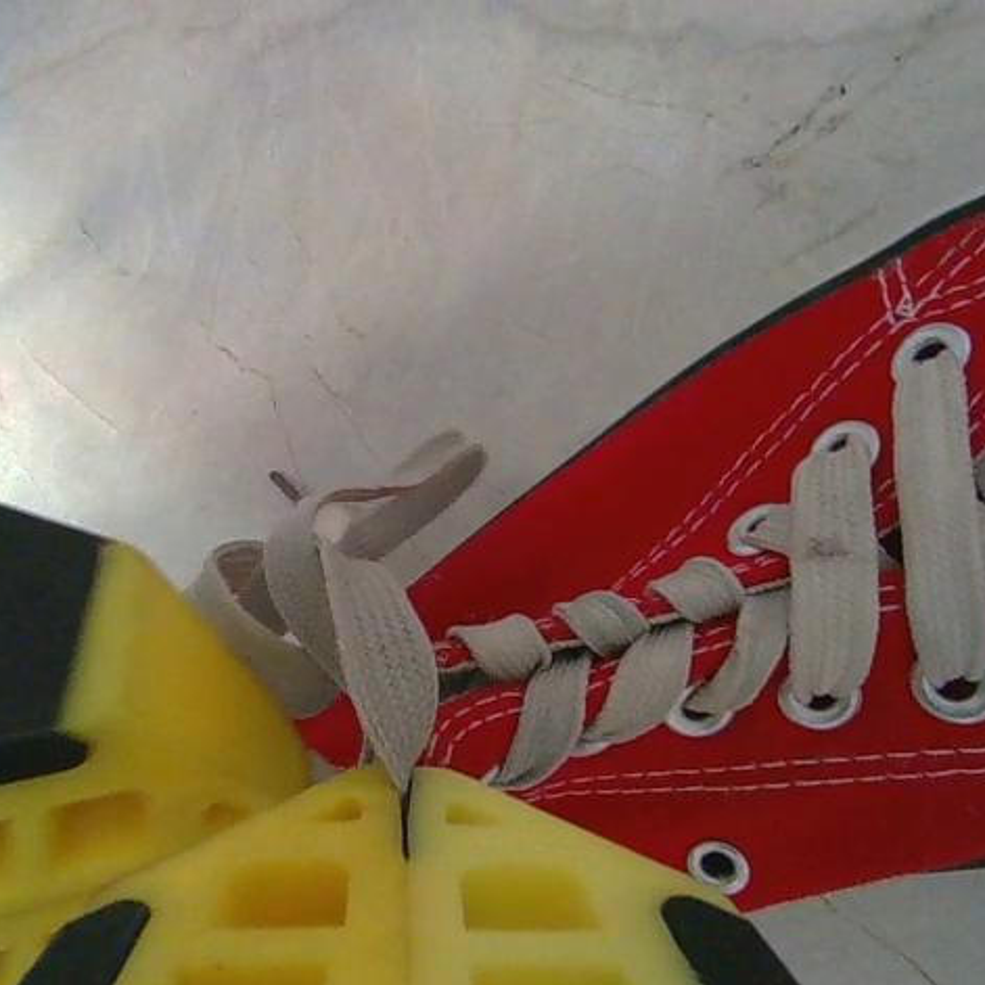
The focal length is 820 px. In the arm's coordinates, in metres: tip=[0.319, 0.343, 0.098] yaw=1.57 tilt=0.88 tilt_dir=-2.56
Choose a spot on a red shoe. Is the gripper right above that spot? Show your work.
Red shoe: at (724, 532)
Where the gripper would land: (535, 788)
Offset right in the image ≈ 0.028 m
Offset up in the image ≈ 0.037 m
Image right, in the arm's axes = (cos(yaw), sin(yaw)) = (cos(1.57), sin(1.57)) = (0.001, 1.000)
Image up, in the arm's axes = (-sin(yaw), cos(yaw)) = (-1.000, 0.001)
Move = offset right * image right + offset up * image up = 0.028 * (0.001, 1.000) + 0.037 * (-1.000, 0.001) = (-0.037, 0.028) m
Target = tip + move = (0.319, 0.343) + (-0.037, 0.028) = (0.282, 0.371) m
Length of the move = sqrt((-0.037)^2 + 0.028^2) = 0.046 m
Lined up (within 0.02 m)? 0.046 >= 0.02, so no
